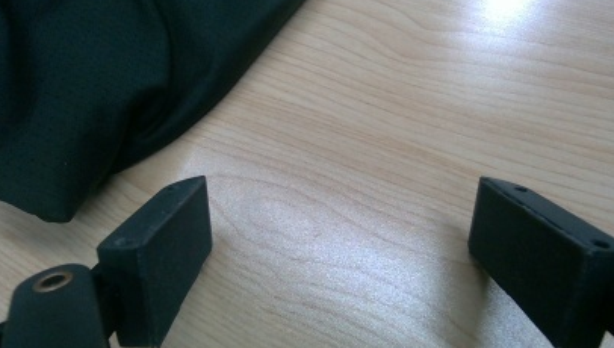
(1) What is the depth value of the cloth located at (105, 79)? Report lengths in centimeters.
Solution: About 10.7 centimeters
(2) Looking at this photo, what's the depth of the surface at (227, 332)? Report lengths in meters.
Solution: About 0.093 meters
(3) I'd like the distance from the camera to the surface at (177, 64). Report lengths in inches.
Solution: About 4.8 inches
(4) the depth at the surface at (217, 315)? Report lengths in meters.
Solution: About 0.095 meters
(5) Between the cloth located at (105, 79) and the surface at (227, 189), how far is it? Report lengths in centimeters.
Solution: About 5.3 centimeters
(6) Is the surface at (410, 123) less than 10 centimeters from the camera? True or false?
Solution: False
